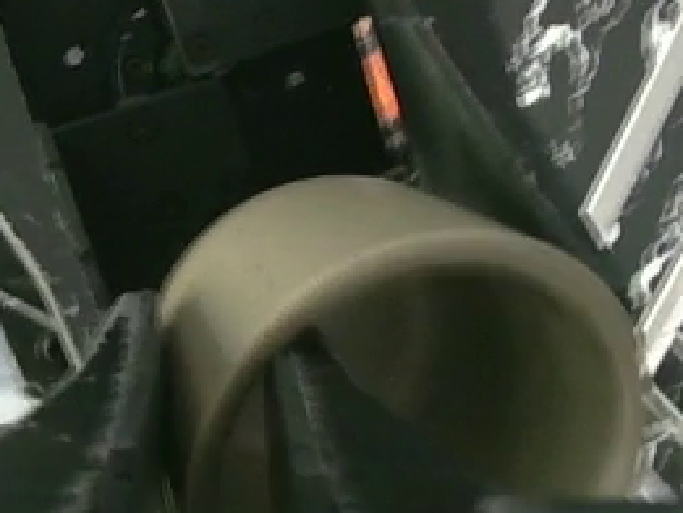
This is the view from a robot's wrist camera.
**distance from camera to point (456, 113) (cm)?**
About 17.2 centimeters.

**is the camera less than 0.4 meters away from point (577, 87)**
no

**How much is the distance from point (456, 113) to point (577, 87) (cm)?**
Somewhere around 41.9 centimeters.

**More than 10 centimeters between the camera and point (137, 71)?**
yes

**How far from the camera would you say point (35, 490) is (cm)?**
Maybe 7.7 centimeters.

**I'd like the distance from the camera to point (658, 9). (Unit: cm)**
Looks like 52.3 centimeters.

